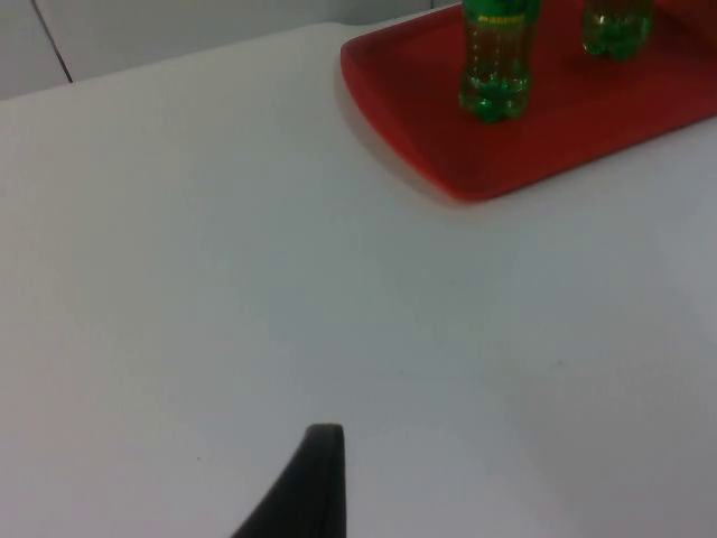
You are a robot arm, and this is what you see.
Query: Q: distance between the tray at (x=505, y=157) and point (x=98, y=305)?
Result: ~34.8 centimetres
Query: Tell me the distance from the viewpoint to the tray at (x=505, y=157).
Result: ~58.3 centimetres
Query: How far is point (x=541, y=133) located from point (x=243, y=225)?
Result: ~26.9 centimetres
Query: What's the 3D distance point (x=700, y=27) to point (x=5, y=158)?
Result: ~67.8 centimetres
